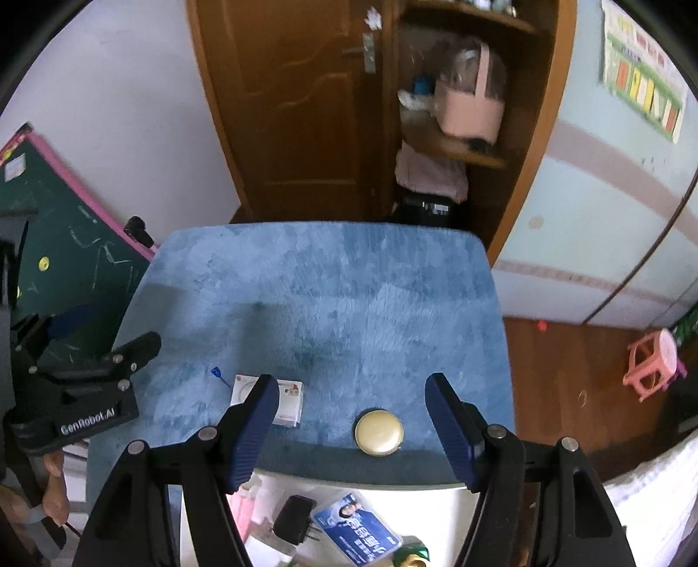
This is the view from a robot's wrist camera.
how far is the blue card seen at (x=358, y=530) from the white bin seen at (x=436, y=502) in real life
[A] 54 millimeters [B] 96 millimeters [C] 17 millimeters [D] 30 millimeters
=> [B] 96 millimeters
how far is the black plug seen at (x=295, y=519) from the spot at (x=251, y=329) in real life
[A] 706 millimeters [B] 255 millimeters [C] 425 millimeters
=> [B] 255 millimeters
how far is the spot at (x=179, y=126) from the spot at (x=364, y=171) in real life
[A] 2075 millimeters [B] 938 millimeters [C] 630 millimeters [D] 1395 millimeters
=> [B] 938 millimeters
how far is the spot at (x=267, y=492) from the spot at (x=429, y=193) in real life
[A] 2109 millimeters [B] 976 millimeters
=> [B] 976 millimeters
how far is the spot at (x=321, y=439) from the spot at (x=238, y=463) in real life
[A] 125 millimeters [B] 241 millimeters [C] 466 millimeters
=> [B] 241 millimeters
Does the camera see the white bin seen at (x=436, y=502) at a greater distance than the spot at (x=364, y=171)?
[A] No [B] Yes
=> [A] No
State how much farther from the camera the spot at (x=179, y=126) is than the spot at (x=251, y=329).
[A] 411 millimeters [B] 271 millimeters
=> [A] 411 millimeters
